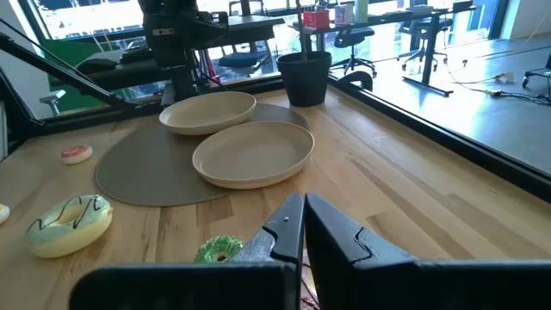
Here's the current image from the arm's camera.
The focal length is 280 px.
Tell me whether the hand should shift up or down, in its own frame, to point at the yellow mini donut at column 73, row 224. Move down.
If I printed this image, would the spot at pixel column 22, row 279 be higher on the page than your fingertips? No.
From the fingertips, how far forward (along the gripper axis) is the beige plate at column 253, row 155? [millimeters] Estimated 319 mm.
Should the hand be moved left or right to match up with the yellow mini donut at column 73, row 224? Left, I think.
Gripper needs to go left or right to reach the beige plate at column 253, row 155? The answer is left.
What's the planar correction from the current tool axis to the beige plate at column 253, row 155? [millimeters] Move 52 mm to the left and 99 mm down.
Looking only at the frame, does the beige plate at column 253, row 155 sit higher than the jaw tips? Yes.
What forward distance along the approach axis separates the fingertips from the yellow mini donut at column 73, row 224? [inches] 6.2 in in the pointing direction.
